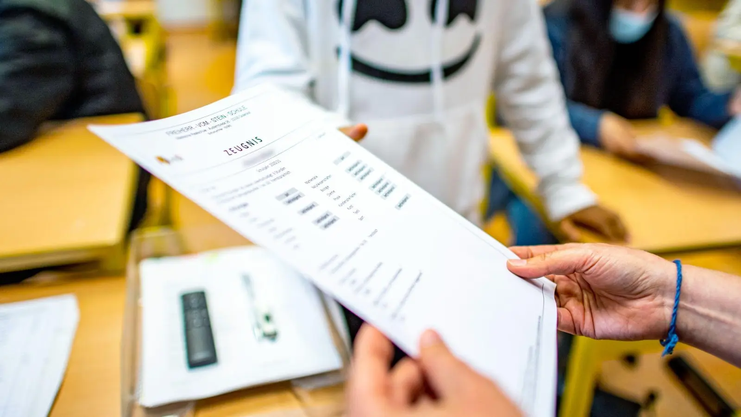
Comparing the report card document @ (x=357, y=230) with the blue braided bracelet, the object at greater depth is the blue braided bracelet.
The blue braided bracelet @ (x=673, y=324) lies at a distance from the report card document @ (x=357, y=230) of about 22 cm.
The spot at pixel (x=109, y=277) is at a depth of 38 cm.
Straight-line distance, the spot at pixel (x=109, y=277) to the spot at pixel (x=47, y=219): 6 cm.
The range from the camera to the spot at pixel (x=181, y=318) is 34 cm.
The camera sees the spot at pixel (x=73, y=16) at a depth of 39 cm.
Straight-line distance, the spot at pixel (x=73, y=16) to the spot at pixel (x=181, y=318): 24 cm.
